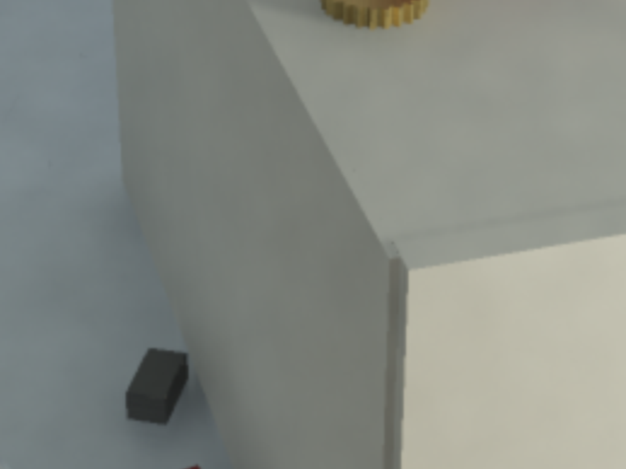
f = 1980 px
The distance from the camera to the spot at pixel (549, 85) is 71.0 centimeters.
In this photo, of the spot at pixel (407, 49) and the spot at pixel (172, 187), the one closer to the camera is the spot at pixel (407, 49).
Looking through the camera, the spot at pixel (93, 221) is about 111.8 centimeters away.
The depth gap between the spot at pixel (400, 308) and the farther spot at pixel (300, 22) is 11.7 centimeters.
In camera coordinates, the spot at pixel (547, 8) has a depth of 75.9 centimeters.
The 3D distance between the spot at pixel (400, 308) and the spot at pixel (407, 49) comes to 13.6 centimeters.
